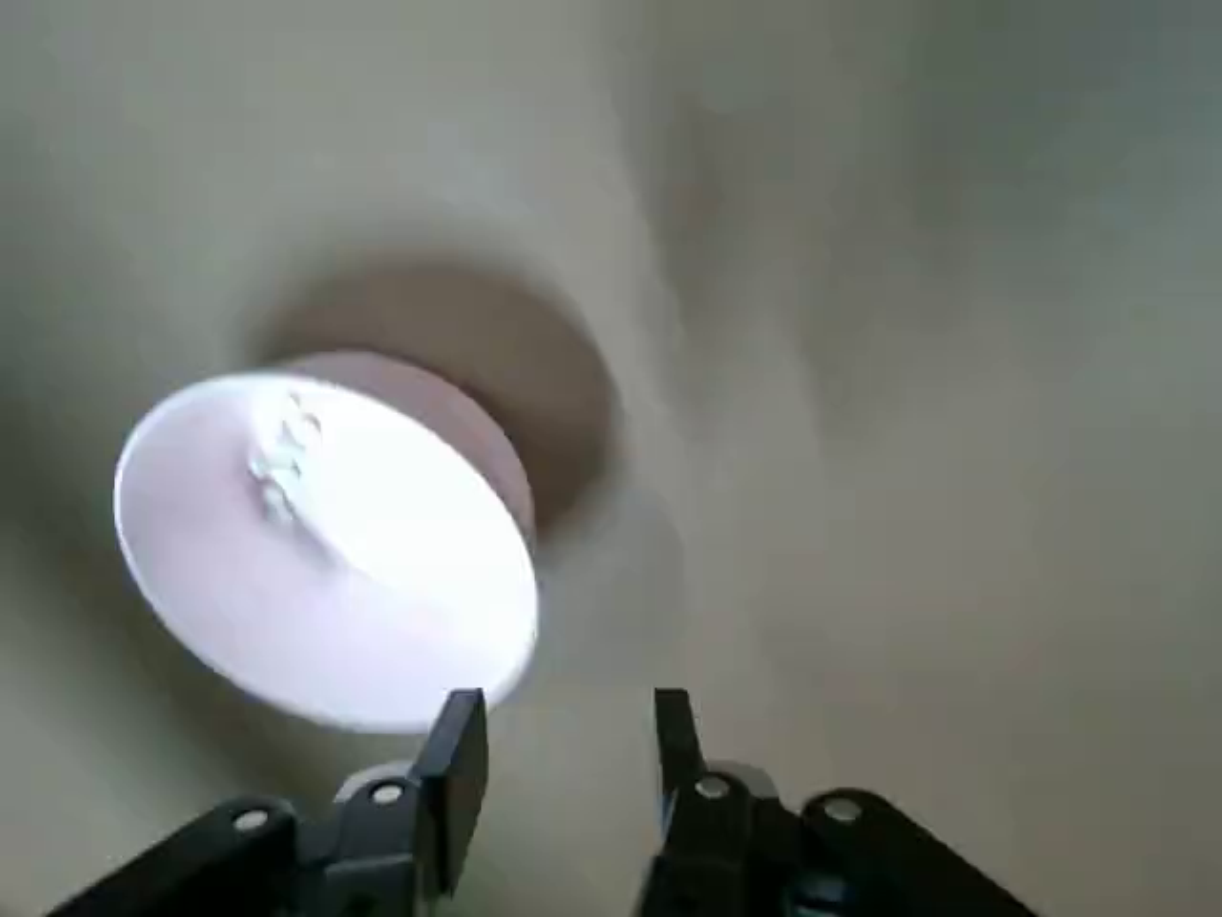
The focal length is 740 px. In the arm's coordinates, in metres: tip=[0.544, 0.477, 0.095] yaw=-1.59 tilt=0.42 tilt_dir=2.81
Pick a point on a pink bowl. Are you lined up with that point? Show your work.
Pink bowl: at (327, 554)
Where the gripper would land: (624, 496)
Gap right in the picture ≈ -0.102 m
Gap up in the picture ≈ -0.027 m
Picture right, in the arm's axes = (cos(yaw), sin(yaw)) = (cos(-1.59), sin(-1.59)) = (-0.019, -1.000)
Picture up, in the arm's axes = (-sin(yaw), cos(yaw)) = (1.000, -0.019)
Move = gap right × picture right + gap up × picture up = -0.102 × (-0.019, -1.000) + (-0.027) × (1.000, -0.019) = (-0.025, 0.103) m
New position = tip + move = (0.544, 0.477) + (-0.025, 0.103) = (0.519, 0.580) m
Length of the move = √((-0.025)² + 0.103²) = 0.106 m
Lined up (within 0.02 m)? 0.106 ≥ 0.02, so no
